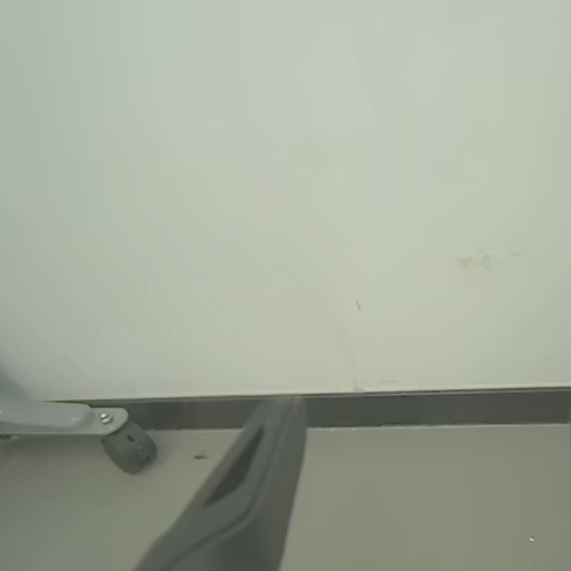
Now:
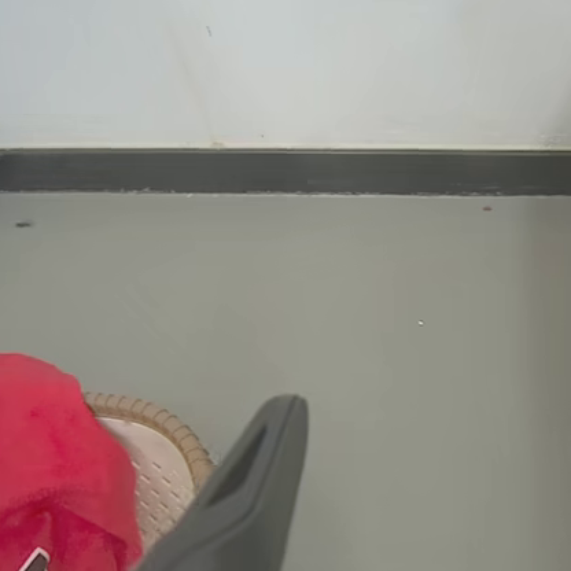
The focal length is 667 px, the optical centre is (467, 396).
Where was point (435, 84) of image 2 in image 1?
[538, 338]
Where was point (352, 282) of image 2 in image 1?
[471, 500]
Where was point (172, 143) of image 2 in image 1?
[324, 389]
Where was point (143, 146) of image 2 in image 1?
[301, 392]
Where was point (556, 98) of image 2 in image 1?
out of view
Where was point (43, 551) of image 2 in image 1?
out of view
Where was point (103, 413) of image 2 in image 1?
out of view
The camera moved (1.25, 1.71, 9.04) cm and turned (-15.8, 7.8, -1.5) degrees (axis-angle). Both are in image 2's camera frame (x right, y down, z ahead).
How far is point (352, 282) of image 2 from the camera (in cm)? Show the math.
In image 1: (471, 500)
Lens distortion: small
Without the rotation = (471, 500) rotated by (15.8, -7.8, 1.5) degrees = (379, 314)
Shift in y = 314 - 282 = 32 px
Pixels from centre = 314 - 396 = -82 px
Depth = (focal length * move down - pixels from centre * move ahead) / shift = (667 * 1.71 - (-82) * 9.04) / 32 = (1140.57 - (-741.28)) / 32 = 1881.85 / 32 = 58.8 cm
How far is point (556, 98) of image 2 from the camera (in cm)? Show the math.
In image 1: out of view, so can't triangulate
Estimated depth ≈ 55.3 cm
